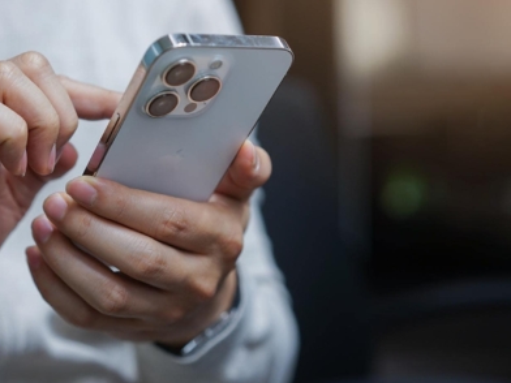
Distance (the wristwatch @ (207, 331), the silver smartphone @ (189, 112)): 7 inches
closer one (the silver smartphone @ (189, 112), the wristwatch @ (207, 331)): the silver smartphone
